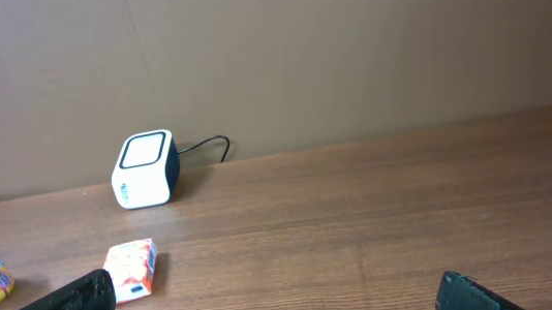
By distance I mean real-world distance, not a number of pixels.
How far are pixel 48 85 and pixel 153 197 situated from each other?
0.980 ft

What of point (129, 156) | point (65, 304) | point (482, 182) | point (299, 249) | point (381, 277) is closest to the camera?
point (65, 304)

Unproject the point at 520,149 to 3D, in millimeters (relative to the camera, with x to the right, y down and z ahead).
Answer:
(360, -8, 490)

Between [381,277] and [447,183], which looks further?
[447,183]

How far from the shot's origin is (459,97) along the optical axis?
1.979 feet

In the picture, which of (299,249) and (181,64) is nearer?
(299,249)

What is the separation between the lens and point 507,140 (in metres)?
0.52

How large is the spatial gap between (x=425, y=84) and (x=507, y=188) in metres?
0.25

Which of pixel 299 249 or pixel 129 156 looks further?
pixel 129 156

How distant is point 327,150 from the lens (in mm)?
609

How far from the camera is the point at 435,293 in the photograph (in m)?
0.29

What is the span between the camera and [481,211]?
38.3 centimetres

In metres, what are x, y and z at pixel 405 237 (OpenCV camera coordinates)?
(0.144, 0.091, 0.369)

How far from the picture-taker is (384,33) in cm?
55.9

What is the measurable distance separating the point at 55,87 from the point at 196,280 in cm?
47.1

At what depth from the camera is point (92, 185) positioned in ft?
2.26

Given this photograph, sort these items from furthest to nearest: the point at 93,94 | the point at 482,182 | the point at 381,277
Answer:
the point at 93,94 > the point at 482,182 > the point at 381,277

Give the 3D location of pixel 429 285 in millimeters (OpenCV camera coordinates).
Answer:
(141, 121, 304)

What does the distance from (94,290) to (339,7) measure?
21.79 inches

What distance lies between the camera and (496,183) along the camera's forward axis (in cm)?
42.5

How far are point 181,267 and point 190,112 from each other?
1.034ft

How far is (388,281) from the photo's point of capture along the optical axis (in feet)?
1.04

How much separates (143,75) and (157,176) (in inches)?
7.67
